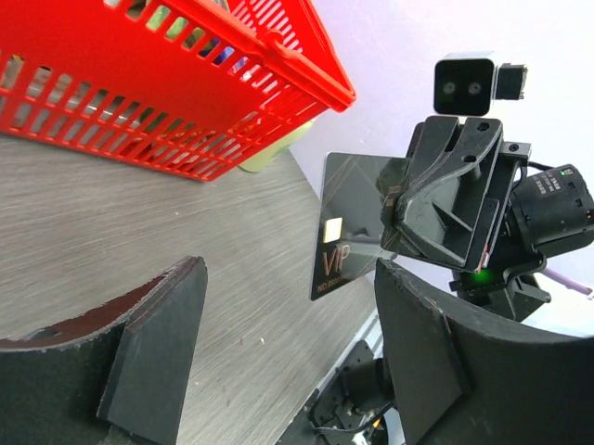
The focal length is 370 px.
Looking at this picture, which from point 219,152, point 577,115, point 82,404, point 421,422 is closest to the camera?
point 82,404

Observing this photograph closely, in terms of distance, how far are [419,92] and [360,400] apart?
53.5 centimetres

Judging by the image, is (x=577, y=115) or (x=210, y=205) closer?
(x=210, y=205)

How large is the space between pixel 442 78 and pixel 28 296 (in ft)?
1.216

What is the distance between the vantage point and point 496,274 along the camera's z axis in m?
0.320

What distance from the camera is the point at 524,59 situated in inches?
22.83

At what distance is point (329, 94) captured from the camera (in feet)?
1.259

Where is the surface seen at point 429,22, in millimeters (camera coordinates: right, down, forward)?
(233, -358, 639)

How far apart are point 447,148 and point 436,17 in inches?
20.42

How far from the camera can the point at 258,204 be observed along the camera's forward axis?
0.599 meters

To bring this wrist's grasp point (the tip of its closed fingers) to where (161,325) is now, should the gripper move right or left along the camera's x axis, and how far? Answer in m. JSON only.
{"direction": "left", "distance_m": 0.034}

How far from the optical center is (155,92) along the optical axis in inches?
13.23

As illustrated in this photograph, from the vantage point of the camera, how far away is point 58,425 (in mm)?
61

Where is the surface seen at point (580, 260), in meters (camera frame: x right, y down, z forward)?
(0.471, 0.059, 0.601)

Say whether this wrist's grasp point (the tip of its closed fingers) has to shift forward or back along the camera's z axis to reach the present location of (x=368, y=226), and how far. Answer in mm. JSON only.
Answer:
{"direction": "forward", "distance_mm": 23}

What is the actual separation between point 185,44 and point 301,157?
0.492 meters

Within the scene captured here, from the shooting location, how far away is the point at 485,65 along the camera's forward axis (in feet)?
0.828

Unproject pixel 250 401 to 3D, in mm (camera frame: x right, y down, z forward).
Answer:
(-53, 197, 402)

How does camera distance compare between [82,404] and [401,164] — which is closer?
[82,404]

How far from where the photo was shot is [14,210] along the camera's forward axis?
1.039ft

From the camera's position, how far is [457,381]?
0.248 feet

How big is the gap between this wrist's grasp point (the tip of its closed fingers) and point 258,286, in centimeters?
36.5

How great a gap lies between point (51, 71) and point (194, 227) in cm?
22.7

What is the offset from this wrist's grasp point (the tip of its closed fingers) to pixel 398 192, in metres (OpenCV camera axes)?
(0.055, -0.035, 0.038)

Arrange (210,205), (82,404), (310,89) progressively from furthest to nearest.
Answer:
(210,205), (310,89), (82,404)

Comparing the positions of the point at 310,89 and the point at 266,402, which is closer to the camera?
the point at 310,89

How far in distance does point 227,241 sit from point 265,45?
0.890 feet
